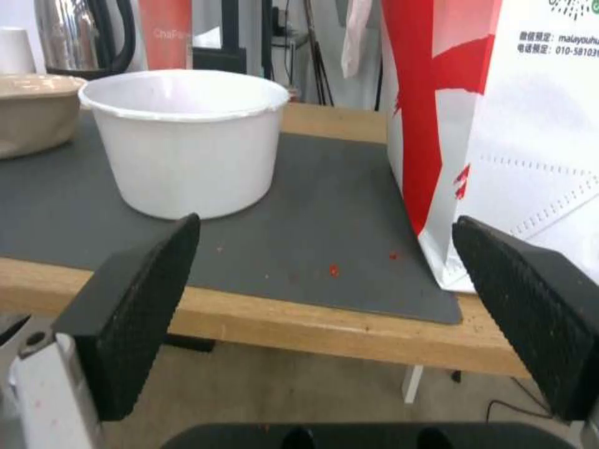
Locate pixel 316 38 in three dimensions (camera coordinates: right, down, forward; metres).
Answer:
(0.123, -1.170, 2.547)

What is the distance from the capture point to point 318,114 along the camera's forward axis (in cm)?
75.4

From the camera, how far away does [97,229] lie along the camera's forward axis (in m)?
0.30

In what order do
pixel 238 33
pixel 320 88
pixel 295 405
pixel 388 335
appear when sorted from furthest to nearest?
pixel 320 88 > pixel 295 405 > pixel 238 33 > pixel 388 335

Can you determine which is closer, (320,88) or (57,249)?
(57,249)

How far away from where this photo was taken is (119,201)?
350 millimetres

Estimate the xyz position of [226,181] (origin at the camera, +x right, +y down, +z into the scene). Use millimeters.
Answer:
(-80, -34, 322)

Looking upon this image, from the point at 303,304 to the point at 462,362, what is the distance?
0.416 ft

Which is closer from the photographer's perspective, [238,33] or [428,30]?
[428,30]

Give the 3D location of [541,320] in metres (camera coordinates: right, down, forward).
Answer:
(0.064, 0.019, 0.080)

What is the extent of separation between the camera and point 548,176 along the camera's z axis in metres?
0.23

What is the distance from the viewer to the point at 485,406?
3.752ft

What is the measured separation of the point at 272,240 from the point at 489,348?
0.20 m

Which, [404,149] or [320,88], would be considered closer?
[404,149]

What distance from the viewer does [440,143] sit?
260 millimetres

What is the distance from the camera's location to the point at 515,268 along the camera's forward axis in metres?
0.09

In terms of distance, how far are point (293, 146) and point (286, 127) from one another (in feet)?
0.34

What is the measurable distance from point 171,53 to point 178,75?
32mm

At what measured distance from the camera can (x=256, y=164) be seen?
0.34 meters

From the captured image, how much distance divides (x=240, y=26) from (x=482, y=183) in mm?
880

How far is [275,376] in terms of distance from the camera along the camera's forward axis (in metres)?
1.15

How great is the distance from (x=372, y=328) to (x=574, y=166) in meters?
0.18

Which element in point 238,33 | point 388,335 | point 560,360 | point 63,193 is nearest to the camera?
point 560,360
